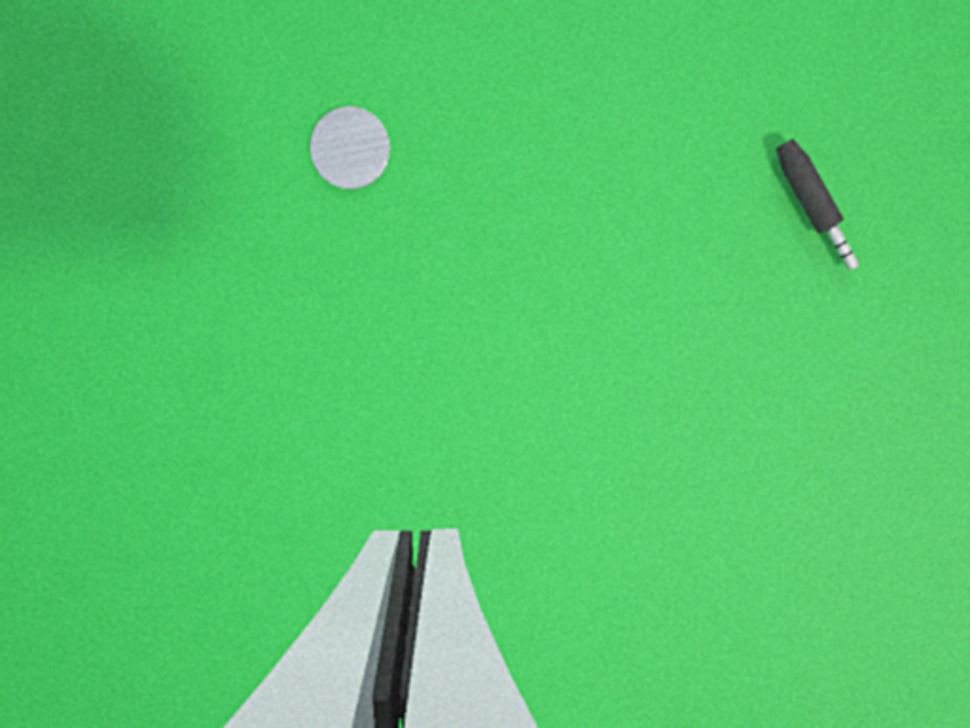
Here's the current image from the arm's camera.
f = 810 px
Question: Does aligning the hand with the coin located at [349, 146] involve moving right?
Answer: nope

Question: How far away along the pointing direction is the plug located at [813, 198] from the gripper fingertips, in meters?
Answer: 0.127 m

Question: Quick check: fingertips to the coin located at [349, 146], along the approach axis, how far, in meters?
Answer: 0.150 m

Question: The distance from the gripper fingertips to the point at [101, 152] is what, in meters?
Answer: 0.202 m

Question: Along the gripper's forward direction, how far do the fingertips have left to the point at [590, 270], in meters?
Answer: 0.137 m

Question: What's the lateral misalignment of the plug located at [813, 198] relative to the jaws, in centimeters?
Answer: right by 10.8 cm

